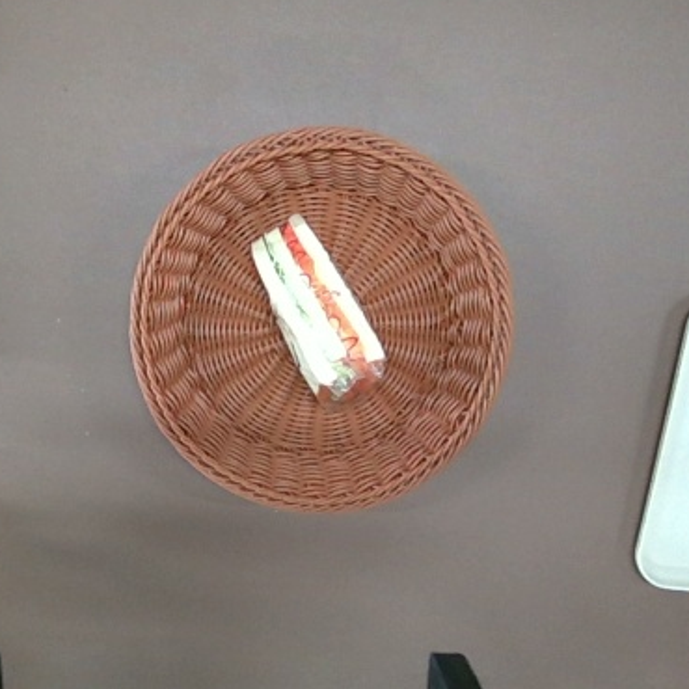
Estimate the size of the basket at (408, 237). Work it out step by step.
Actual size: about 29.1 cm
Edge pixels: (321, 127), (321, 511)
Size in the image = 511 - 127 = 384 px
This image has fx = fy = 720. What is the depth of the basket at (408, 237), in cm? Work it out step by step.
Distance from the camera = focal length * actual size / size in the image = 720 * 29.1 / 384 = 54.6 cm
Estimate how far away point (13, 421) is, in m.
0.63
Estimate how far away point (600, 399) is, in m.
0.62
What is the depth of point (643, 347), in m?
0.61
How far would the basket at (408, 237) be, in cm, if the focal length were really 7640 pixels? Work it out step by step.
Distance from the camera = focal length * actual size / size in the image = 7640 * 29.1 / 384 = 579.0 cm
